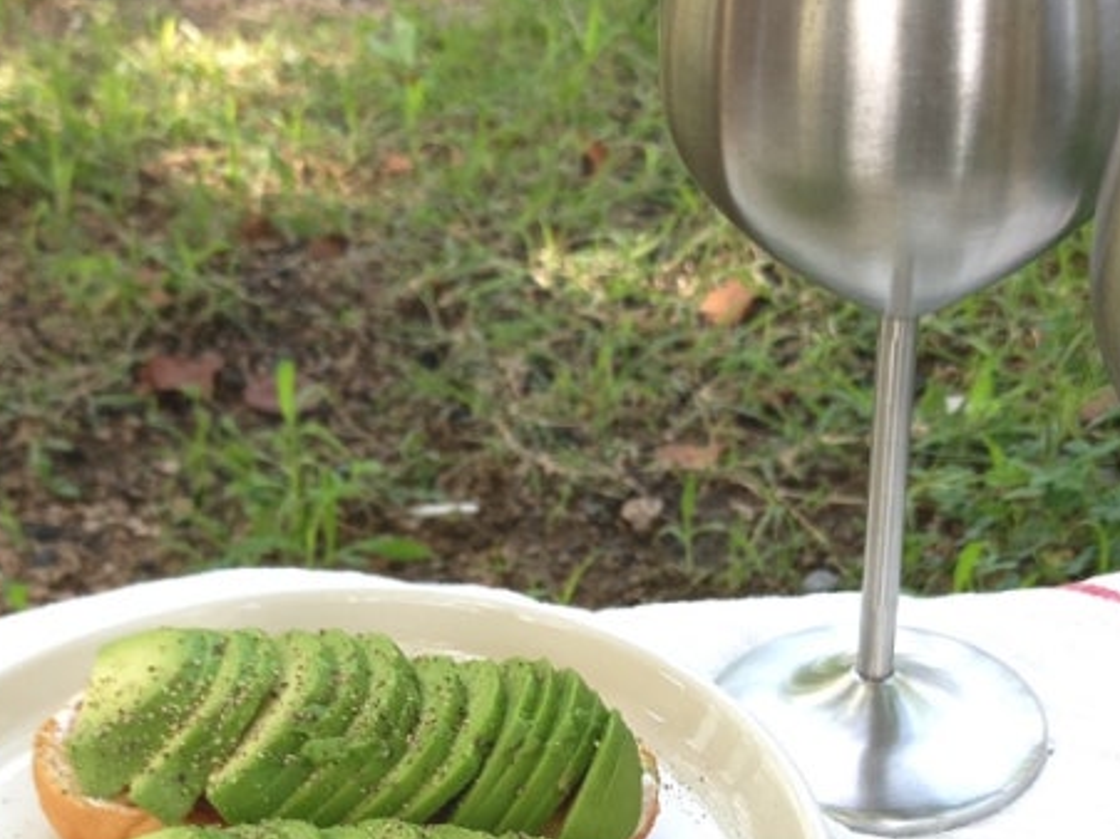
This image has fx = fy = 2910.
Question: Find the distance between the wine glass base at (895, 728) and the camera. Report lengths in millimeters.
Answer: About 669 mm from the camera.

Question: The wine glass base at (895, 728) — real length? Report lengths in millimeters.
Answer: 77 mm.

